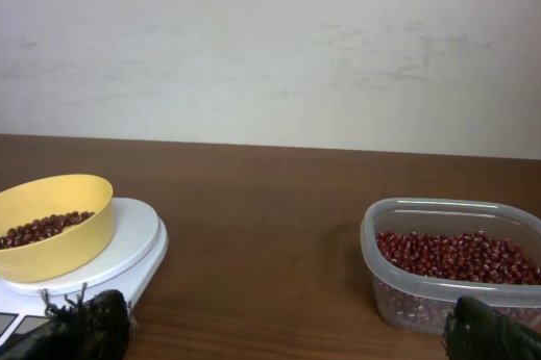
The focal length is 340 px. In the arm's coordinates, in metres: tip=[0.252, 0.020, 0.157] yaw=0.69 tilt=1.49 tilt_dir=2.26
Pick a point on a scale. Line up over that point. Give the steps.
Scale: at (1, 303)
Spot straight below the gripper: below the picture
Gap right in the picture ~ -0.244 m
Gap up in the picture ~ 0.130 m
Picture right, in the arm's axes = (cos(yaw), sin(yaw)) = (cos(0.69), sin(0.69)) = (0.771, 0.637)
Picture up, in the arm's axes = (-sin(yaw), cos(yaw)) = (-0.637, 0.771)
Move = gap right * picture right + gap up * picture up = -0.244 * (0.771, 0.637) + 0.130 * (-0.637, 0.771) = (-0.271, -0.055) m
Target = tip + move = (0.252, 0.020) + (-0.271, -0.055) = (-0.019, -0.035) m
Distance to move = sqrt((-0.271)**2 + (-0.055)**2) = 0.277 m
Already lined up (within 0.02 m)? 0.277 >= 0.02, so no
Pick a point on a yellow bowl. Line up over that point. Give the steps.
Yellow bowl: at (37, 261)
Spot straight below the gripper: below the picture
Gap right in the picture ~ -0.200 m
Gap up in the picture ~ 0.134 m
Picture right, in the arm's axes = (cos(yaw), sin(yaw)) = (cos(0.69), sin(0.69)) = (0.771, 0.637)
Picture up, in the arm's axes = (-sin(yaw), cos(yaw)) = (-0.637, 0.771)
Move = gap right * picture right + gap up * picture up = -0.200 * (0.771, 0.637) + 0.134 * (-0.637, 0.771) = (-0.240, -0.024) m
Target = tip + move = (0.252, 0.020) + (-0.240, -0.024) = (0.012, -0.004) m
Distance to move = sqrt((-0.240)**2 + (-0.024)**2) = 0.241 m
Already lined up (within 0.02 m)? 0.241 >= 0.02, so no
